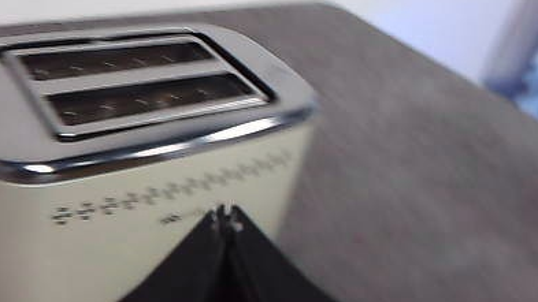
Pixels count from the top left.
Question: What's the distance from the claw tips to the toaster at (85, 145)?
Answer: 8.6 inches

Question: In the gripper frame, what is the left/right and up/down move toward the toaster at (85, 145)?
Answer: left by 3.0 inches, then down by 2.7 inches

